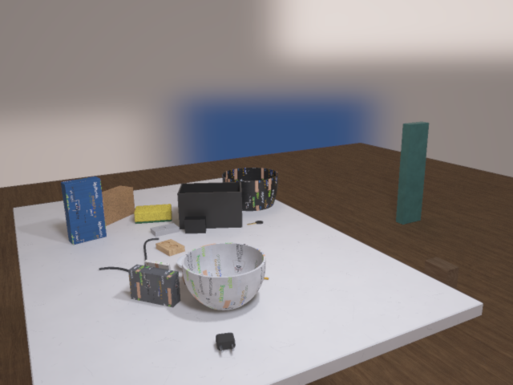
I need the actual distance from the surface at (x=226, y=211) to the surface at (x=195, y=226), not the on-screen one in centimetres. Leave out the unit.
10.2
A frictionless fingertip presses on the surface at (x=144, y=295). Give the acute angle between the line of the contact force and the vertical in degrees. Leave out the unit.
90
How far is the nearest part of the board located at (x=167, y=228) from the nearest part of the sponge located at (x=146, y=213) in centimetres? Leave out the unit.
5.8
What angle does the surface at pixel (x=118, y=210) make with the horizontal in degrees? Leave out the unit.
90
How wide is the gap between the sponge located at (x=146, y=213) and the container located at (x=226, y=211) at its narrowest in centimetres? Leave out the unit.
3.2
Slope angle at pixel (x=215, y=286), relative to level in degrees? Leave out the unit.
86
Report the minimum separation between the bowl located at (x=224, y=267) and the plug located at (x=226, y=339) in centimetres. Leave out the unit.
8.1
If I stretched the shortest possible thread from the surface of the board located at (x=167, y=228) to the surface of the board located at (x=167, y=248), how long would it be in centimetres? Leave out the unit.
7.6
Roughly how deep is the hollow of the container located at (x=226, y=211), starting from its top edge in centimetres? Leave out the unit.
10.8
